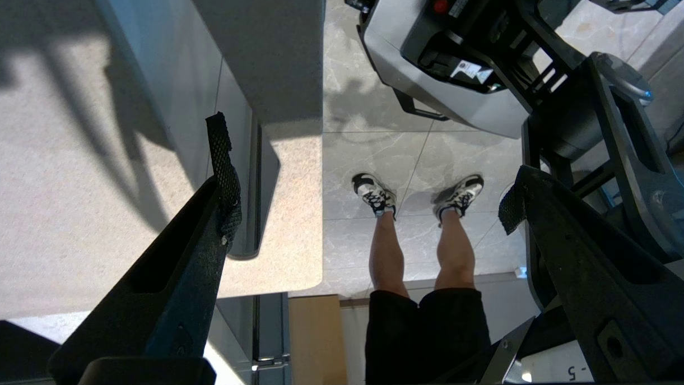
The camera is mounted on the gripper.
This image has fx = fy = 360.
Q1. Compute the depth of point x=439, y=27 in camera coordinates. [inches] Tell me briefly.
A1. 29.2 inches or so.

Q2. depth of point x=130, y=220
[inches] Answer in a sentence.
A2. Point x=130, y=220 sits about 6.4 inches away.

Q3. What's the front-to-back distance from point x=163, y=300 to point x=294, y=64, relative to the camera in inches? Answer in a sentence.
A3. Point x=294, y=64 is 1.2 inches farther back.

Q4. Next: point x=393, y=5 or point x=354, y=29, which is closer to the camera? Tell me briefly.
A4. Closer: point x=393, y=5

